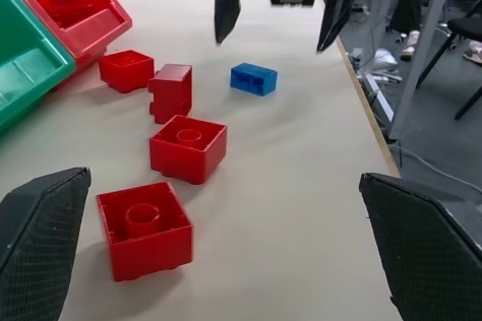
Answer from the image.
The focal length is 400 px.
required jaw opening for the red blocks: 3.1 cm.
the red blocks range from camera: 14.7 cm.
